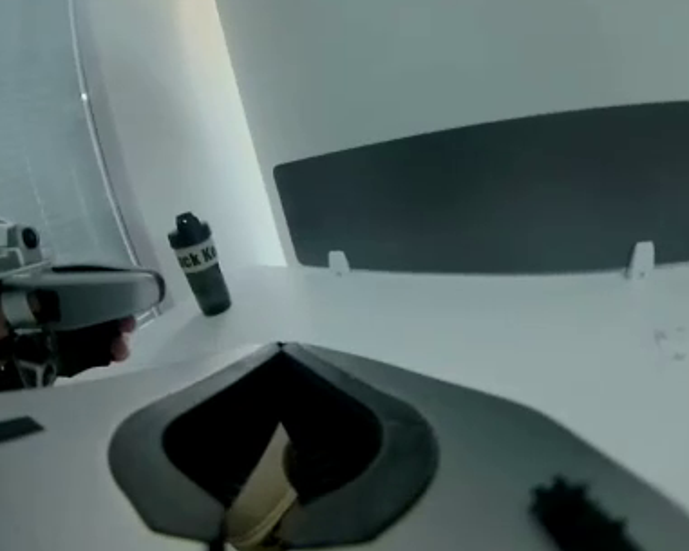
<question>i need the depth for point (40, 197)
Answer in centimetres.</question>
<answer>31.0 centimetres.</answer>
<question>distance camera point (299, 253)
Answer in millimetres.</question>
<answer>601 millimetres.</answer>
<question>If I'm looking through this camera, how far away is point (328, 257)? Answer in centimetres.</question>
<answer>57.4 centimetres.</answer>
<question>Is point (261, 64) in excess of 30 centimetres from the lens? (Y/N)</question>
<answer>Y.</answer>
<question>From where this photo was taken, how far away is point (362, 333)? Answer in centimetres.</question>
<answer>42.1 centimetres.</answer>
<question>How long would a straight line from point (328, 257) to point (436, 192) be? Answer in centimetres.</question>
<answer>25.6 centimetres.</answer>
